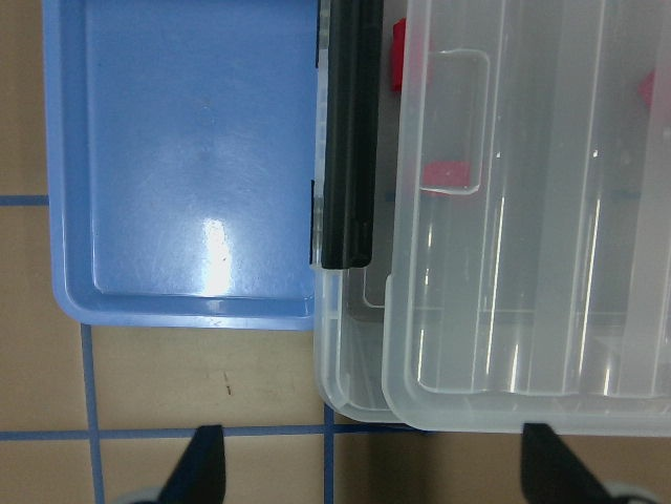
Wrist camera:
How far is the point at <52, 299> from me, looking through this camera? 18.4 inches
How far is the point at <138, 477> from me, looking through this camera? 19.5 inches
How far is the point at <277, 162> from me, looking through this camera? 18.0 inches
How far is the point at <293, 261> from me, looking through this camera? 18.5 inches
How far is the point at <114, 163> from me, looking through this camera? 17.8 inches
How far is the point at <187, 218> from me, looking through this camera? 18.2 inches
